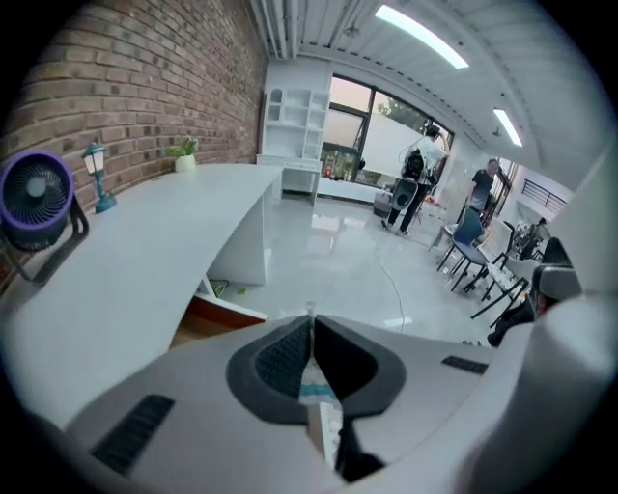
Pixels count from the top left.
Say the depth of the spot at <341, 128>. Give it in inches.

That's 94.3 inches.

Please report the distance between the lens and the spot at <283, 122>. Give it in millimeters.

It's roughly 1866 millimeters from the lens.

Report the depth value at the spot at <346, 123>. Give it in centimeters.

It's 233.9 centimeters away.

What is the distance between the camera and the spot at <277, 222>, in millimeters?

The spot at <277, 222> sits about 1795 millimeters away.

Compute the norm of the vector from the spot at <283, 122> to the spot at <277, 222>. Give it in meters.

About 1.653 meters.

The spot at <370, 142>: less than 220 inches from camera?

yes

